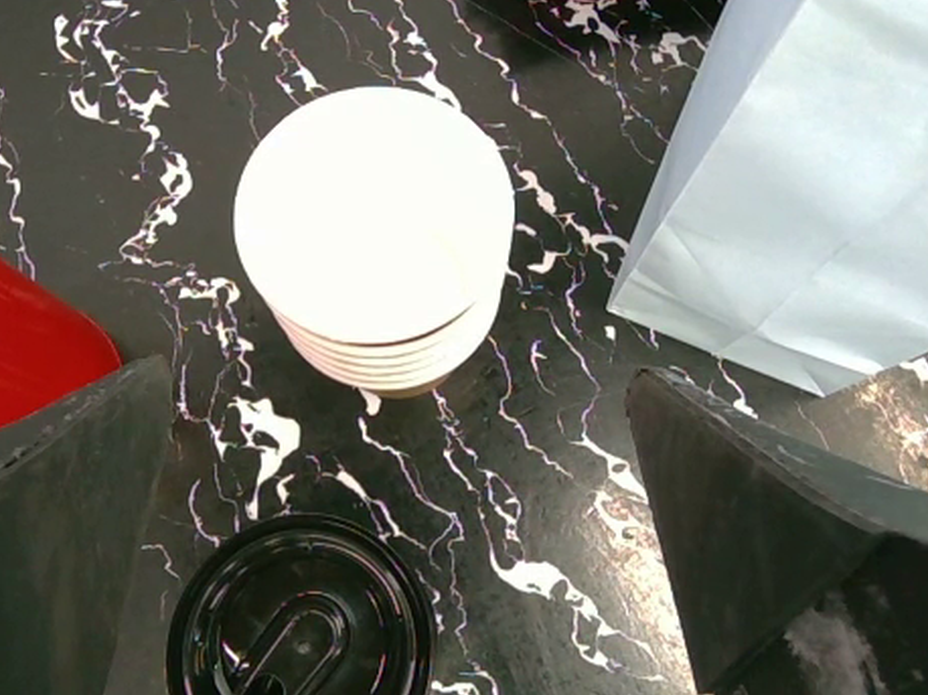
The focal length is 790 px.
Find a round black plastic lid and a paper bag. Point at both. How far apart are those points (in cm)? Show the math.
Round black plastic lid: at (300, 641), depth ≈ 28.2 cm
Paper bag: at (854, 201), depth ≈ 23.5 cm
Difference across the image ≈ 23.1 cm
Depth difference = 28.2 - 23.5 = 4.7 cm
Straight-line distance = √(difference across the image² + depth difference²) = √(23.1² + 4.7²) = 23.6 cm
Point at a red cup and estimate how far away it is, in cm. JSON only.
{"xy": [3, 349], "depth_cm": 28.0}
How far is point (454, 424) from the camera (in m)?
0.38
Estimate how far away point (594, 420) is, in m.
0.38
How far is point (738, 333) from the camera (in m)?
0.35
